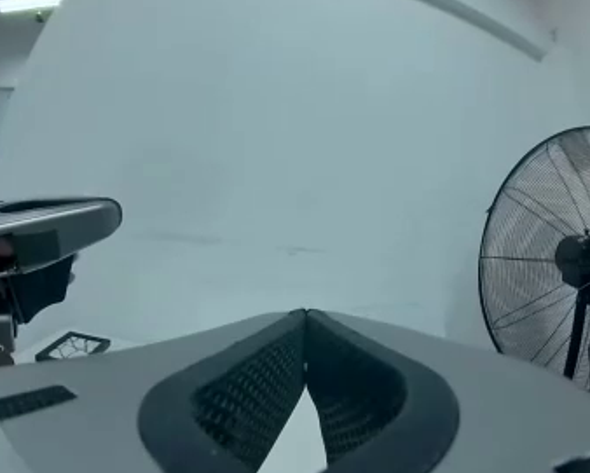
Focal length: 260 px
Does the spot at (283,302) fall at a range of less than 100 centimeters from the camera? yes
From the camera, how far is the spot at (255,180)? roughly 68 centimeters
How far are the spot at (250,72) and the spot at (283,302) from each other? roughly 66 centimeters
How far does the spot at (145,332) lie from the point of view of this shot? roughly 63 centimeters
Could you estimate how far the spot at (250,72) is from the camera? roughly 67 centimeters
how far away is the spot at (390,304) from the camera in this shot roughly 74 centimeters
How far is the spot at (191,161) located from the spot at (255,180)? roughly 18 centimeters
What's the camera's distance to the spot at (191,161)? roughly 65 centimeters
